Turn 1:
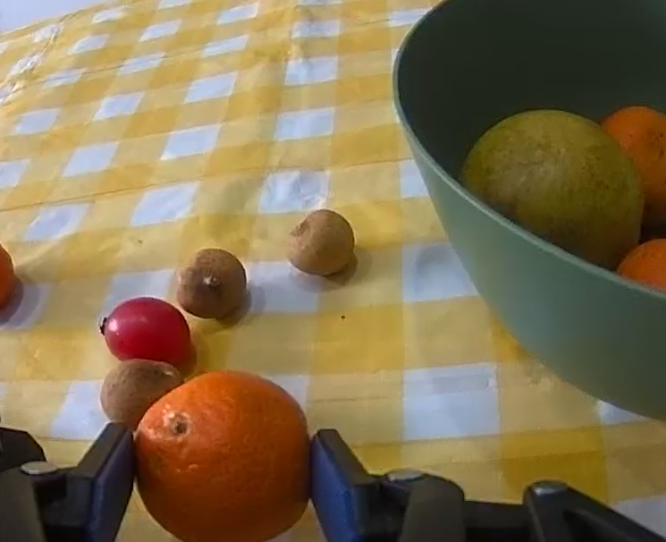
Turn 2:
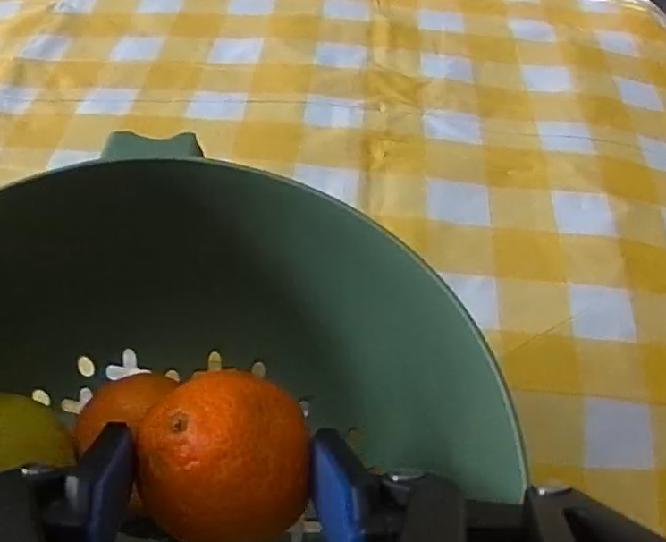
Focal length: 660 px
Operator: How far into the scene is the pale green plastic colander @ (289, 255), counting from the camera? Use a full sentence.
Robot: Seen from the camera, the pale green plastic colander @ (289, 255) lies at a depth of 20.4 cm.
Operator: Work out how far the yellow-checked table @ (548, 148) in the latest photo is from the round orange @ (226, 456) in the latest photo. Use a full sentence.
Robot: Measured point to point, the yellow-checked table @ (548, 148) in the latest photo and the round orange @ (226, 456) in the latest photo are 26.9 cm apart.
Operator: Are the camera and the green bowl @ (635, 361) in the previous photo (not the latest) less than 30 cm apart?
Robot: Yes
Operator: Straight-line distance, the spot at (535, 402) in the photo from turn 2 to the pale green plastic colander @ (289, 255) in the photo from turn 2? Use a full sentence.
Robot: The direct distance between the spot at (535, 402) in the photo from turn 2 and the pale green plastic colander @ (289, 255) in the photo from turn 2 works out to 11.1 cm.
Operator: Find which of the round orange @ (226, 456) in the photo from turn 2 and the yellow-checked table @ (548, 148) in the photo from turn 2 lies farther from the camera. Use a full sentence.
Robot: Given the round orange @ (226, 456) in the photo from turn 2 and the yellow-checked table @ (548, 148) in the photo from turn 2, the farther one from the lens is the yellow-checked table.
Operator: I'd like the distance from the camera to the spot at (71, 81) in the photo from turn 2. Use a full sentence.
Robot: The range from the camera to the spot at (71, 81) in the photo from turn 2 is 36.0 cm.
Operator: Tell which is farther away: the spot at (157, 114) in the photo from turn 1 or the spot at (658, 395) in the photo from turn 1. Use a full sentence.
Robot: In terms of distance to the camera, between the spot at (157, 114) in the photo from turn 1 and the spot at (658, 395) in the photo from turn 1 the larger belongs to the spot at (157, 114) in the photo from turn 1.
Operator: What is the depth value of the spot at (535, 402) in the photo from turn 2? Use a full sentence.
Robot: The distance from the camera to the spot at (535, 402) in the photo from turn 2 comes out to 24.1 cm.
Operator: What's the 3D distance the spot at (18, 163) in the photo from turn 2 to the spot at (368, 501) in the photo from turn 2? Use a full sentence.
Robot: The straight-line distance between the spot at (18, 163) in the photo from turn 2 and the spot at (368, 501) in the photo from turn 2 is 28.7 cm.
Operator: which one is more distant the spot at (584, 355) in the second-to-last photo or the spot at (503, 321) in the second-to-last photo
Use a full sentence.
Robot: Comparing the spot at (503, 321) in the second-to-last photo and the spot at (584, 355) in the second-to-last photo, the more distant object is the spot at (503, 321) in the second-to-last photo.
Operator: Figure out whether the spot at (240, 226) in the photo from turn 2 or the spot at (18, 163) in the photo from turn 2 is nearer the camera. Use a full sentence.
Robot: Measured from the camera, the closer of the spot at (18, 163) in the photo from turn 2 and the spot at (240, 226) in the photo from turn 2 is the spot at (240, 226) in the photo from turn 2.
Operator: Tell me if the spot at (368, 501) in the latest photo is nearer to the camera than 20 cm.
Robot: Yes
